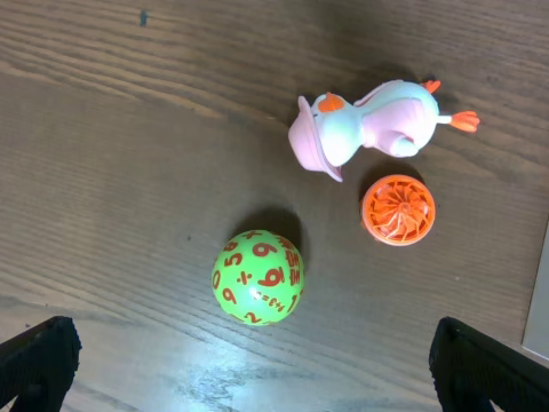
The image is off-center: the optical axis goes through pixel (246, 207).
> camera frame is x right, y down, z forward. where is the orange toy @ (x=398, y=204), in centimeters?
(11.0, -0.1, 26.9)
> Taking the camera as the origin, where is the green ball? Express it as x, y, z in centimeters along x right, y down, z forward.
(0.7, 4.4, 23.5)
